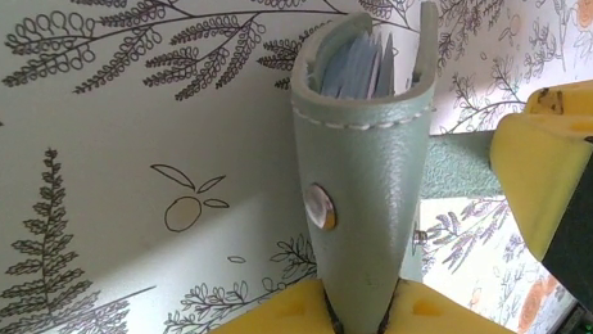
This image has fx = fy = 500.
Relative to the camera, the holder located at x=363, y=193 sits at a depth of 75 millimetres.
Aiming the end effector at the holder located at x=363, y=193 requires, in the camera image, a move up.
